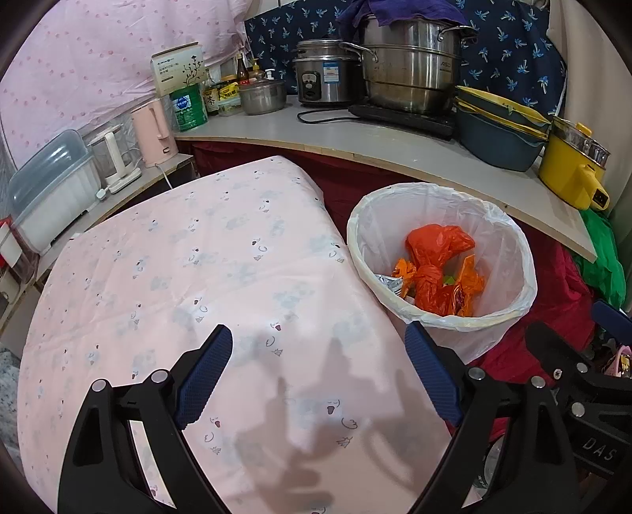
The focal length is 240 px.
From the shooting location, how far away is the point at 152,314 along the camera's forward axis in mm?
234

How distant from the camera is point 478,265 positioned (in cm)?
32.6

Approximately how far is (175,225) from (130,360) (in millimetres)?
236

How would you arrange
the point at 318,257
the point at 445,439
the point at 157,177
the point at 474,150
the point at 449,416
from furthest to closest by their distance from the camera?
the point at 157,177, the point at 474,150, the point at 318,257, the point at 445,439, the point at 449,416

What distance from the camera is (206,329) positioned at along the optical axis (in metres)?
0.219

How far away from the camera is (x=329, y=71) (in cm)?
60.9

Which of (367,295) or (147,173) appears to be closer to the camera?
(367,295)

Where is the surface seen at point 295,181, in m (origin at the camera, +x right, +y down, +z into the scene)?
(-0.036, -0.128, 0.400)

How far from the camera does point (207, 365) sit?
0.084 metres

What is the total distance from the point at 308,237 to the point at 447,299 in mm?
220

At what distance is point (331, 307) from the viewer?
0.226m

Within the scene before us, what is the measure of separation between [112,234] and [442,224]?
638 millimetres

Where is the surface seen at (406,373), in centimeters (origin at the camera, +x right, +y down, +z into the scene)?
(7.4, 9.6, 17.4)

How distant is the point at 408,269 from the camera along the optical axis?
378mm

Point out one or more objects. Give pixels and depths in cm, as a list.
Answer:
- pink-clothed table [190, 277]: 27.2 cm

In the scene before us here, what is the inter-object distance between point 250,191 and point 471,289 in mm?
397

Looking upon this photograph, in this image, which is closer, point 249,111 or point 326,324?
point 326,324

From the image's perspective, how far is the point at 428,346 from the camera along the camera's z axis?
0.291 ft
